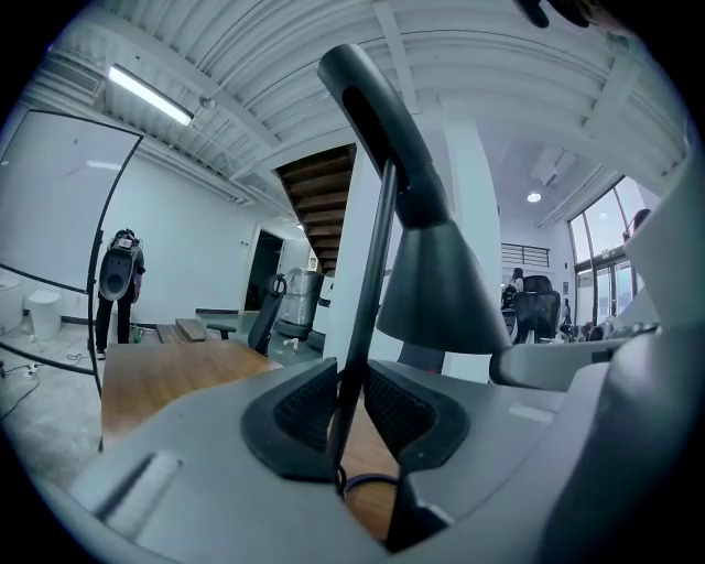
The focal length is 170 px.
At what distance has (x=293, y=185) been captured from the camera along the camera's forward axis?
245.7cm

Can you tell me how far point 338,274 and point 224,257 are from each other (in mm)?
2997

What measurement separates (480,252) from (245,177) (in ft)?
11.322

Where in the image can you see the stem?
(370, 296)

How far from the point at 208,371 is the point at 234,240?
3496 millimetres

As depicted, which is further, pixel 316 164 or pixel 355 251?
pixel 316 164

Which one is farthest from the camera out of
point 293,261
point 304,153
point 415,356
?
point 293,261

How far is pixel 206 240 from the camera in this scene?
2.485 meters

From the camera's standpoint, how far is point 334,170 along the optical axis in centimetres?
209.8

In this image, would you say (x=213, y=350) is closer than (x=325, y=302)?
Yes

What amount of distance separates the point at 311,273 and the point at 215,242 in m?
2.114

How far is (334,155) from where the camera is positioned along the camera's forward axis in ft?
6.292

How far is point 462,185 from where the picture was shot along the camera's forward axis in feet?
2.746

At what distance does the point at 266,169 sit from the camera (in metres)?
2.051

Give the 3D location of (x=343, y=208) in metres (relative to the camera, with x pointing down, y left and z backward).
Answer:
(-1.169, 0.166, -2.599)

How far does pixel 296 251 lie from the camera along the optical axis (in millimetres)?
4141

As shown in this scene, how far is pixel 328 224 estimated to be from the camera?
9.421 feet

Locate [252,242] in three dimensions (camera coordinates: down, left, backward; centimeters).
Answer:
(-85.3, 230.9, -344.4)
